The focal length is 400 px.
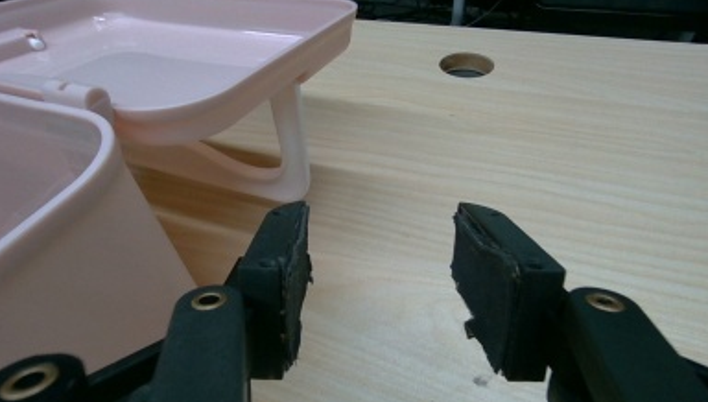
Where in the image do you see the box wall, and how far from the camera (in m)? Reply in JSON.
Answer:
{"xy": [58, 255], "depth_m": 0.090}

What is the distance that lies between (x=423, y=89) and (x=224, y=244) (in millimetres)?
216

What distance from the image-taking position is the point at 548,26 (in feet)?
3.606

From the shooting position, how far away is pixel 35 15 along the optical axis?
25.7 cm

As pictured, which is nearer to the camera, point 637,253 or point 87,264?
point 87,264

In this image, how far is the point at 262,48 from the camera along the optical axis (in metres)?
0.242

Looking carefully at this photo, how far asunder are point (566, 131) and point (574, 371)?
27.2 cm

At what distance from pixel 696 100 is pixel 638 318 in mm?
348

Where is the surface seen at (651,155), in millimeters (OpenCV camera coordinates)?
(201, -30, 274)

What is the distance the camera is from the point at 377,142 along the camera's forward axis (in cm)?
30.3

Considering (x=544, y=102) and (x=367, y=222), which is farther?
(x=544, y=102)

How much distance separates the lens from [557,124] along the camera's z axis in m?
0.304

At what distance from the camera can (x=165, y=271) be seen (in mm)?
125

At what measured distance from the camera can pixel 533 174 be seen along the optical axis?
26.7cm

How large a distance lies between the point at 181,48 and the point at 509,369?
257 mm

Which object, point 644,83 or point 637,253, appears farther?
point 644,83

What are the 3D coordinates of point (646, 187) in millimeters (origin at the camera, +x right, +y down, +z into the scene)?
(183, -9, 253)

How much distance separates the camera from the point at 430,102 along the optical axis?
0.337 metres
